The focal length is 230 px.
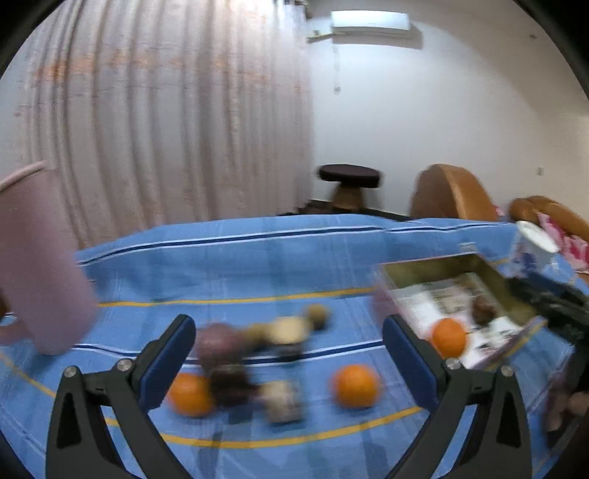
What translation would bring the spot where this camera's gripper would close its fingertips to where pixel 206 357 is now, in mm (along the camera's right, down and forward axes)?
(-58, 40, 11)

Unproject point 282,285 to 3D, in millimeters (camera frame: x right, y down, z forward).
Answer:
(-7, 39, 265)

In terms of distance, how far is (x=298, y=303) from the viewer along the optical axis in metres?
0.25

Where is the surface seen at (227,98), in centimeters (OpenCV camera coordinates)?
(-36.1, -90.9, 107.7)

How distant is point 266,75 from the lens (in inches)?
52.76

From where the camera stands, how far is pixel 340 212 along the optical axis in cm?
202.6

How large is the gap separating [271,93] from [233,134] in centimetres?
64.2

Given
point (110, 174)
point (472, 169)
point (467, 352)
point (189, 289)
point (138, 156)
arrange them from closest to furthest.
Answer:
point (467, 352), point (189, 289), point (110, 174), point (138, 156), point (472, 169)

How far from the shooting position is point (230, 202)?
1.27 meters

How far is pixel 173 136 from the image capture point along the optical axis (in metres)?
0.88

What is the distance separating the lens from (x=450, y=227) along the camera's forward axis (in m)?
0.30

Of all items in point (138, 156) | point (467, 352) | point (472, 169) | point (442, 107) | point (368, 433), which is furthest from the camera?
point (472, 169)

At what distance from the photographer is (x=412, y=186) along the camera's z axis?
6.992 feet

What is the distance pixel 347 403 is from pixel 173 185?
1137 millimetres

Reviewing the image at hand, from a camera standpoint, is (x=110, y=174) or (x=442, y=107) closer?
(x=110, y=174)

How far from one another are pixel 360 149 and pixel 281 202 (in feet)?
3.52

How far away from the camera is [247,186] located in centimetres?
148.3

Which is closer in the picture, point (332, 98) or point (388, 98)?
point (388, 98)

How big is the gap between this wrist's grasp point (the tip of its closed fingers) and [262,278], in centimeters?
13.8

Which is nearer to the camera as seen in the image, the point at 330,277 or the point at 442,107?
the point at 330,277

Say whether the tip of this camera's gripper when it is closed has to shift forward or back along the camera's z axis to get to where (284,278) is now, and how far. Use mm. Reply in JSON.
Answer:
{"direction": "forward", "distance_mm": 136}

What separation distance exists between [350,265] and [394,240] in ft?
0.24

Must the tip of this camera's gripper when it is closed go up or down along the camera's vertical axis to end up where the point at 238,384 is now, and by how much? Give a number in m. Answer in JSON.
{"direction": "down", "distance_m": 0.052}

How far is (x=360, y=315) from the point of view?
234mm

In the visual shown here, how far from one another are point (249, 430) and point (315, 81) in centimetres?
269.1

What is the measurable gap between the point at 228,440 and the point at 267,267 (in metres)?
0.19

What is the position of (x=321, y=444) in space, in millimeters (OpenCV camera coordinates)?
(24, 139, 117)
